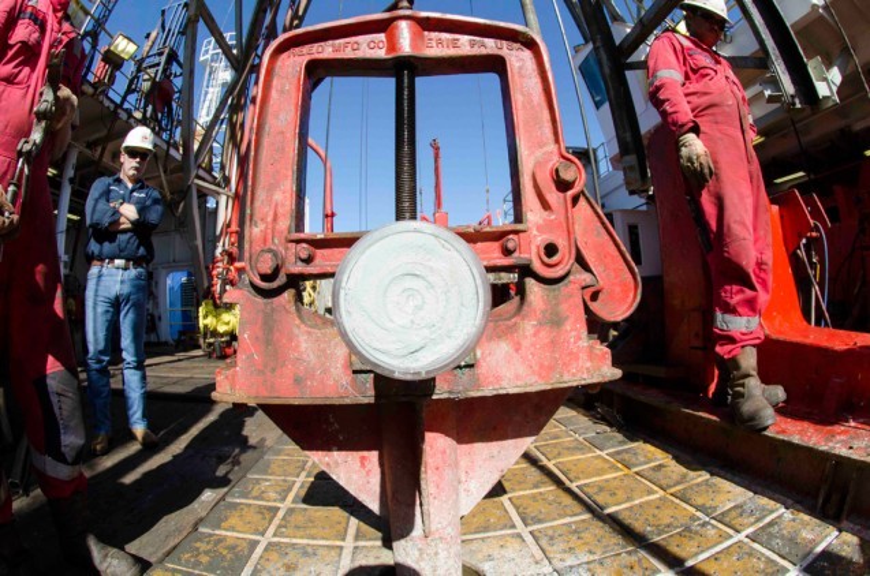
the gray work boot at 749,392 tip-to-tip length: 0.33 m.
estimated depth of the red coverall sleeve at 669,83: 2.32 m.
the white work glove at 695,160 estimated length: 0.24 m.
the white work glove at 695,160 depth from viewpoint: 2.17 m.
width of the red coverall sleeve at 669,83 in scene: 0.16 m.
estimated width of the white work glove at 695,160: 0.13 m.
